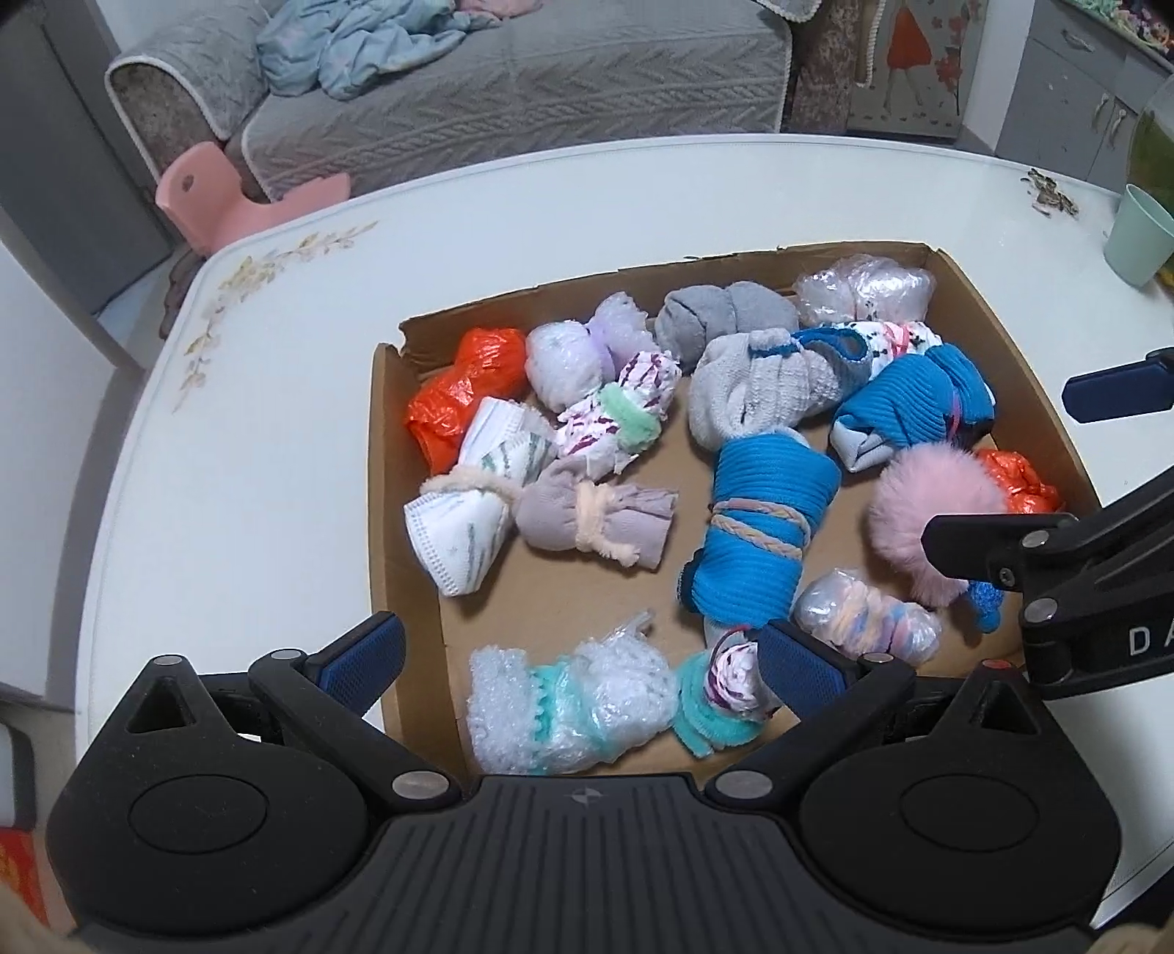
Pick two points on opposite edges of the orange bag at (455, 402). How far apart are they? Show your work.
Actual span ≈ 7.5 cm
Edges: (417, 442), (523, 334)
Span in pixels = √((523 - 417)² + (442 - 334)²) = 151 px
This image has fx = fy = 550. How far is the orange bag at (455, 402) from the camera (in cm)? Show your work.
Distance = focal length × actual span / span in pixels = 550 × 7.5 / 151 = 27.3 cm
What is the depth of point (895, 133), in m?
1.03
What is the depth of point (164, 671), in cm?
7.6
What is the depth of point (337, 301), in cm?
34.5
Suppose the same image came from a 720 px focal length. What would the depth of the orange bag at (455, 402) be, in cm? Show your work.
Distance = focal length × actual span / span in pixels = 720 × 7.5 / 151 = 35.8 cm
